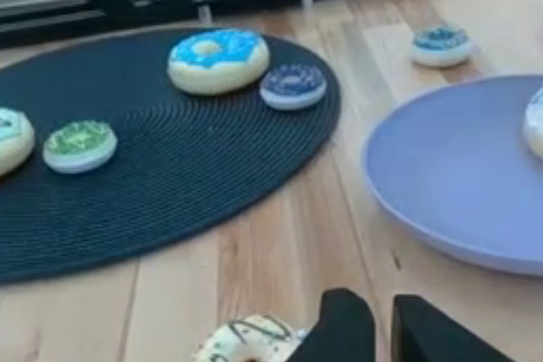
[request] Considering the gripper fingers open to 10 cm, is the blue sprinkled donut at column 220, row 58 too wide to fit between them?
a) No b) Yes
[reply] a
[request] Tell me the move, in the camera's own directions (left/right, up/down, forward/back), that brings the blue sprinkled donut at column 220, row 58 to where the lavender plate at column 520, row 219 is.
a) 18.3 cm to the left, 12.3 cm up, 18.2 cm back b) 18.3 cm to the left, 12.3 cm down, 18.2 cm back c) 18.3 cm to the right, 12.3 cm up, 18.2 cm back d) 18.3 cm to the right, 12.3 cm down, 18.2 cm back
[reply] d
